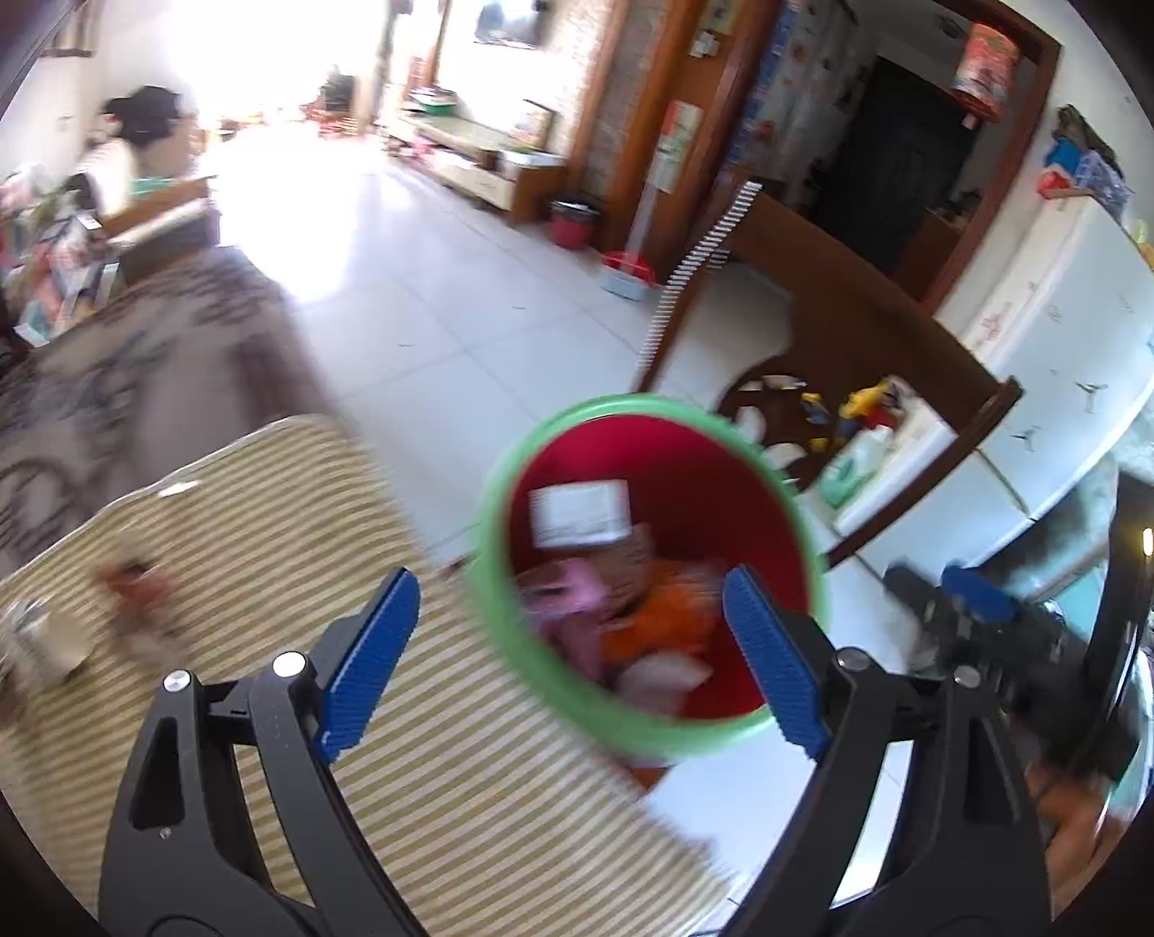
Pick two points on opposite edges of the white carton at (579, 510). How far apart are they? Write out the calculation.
Physical size ≈ 4.4 cm
Opposite edges: (577, 482), (583, 548)
Size in the image = sqrt((583 - 577)^2 + (548 - 482)^2) = 66 px
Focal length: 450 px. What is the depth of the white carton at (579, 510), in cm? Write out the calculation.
Distance from the camera = focal length * physical size / size in the image = 450 * 4.4 / 66 = 30.0 cm
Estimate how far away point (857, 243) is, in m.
2.720
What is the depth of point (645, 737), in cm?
17.7
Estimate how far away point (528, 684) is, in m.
0.193
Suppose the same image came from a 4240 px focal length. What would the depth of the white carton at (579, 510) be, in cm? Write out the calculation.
Distance from the camera = focal length * physical size / size in the image = 4240 * 4.4 / 66 = 282.7 cm
